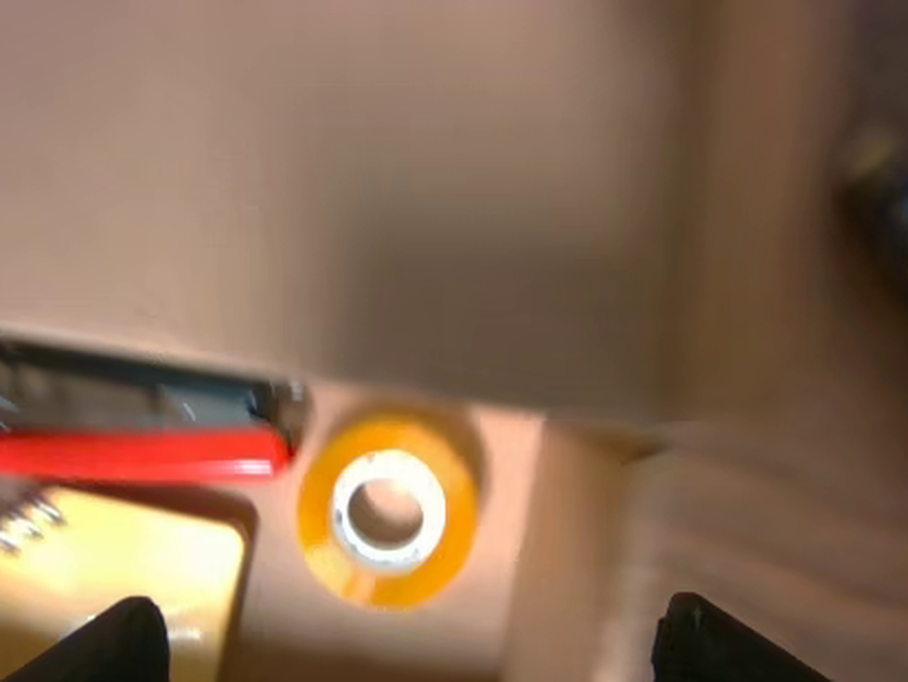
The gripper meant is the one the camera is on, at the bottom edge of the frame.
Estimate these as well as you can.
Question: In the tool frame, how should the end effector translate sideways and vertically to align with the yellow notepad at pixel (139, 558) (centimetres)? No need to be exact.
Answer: 8 centimetres to the left / 7 centimetres down.

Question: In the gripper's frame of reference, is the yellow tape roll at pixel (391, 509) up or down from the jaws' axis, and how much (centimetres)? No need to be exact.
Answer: 6 centimetres down.

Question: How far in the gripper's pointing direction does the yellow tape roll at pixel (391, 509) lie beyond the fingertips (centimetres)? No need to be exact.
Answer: 12 centimetres.

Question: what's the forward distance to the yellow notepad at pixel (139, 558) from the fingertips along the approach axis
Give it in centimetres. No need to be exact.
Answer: 11 centimetres.

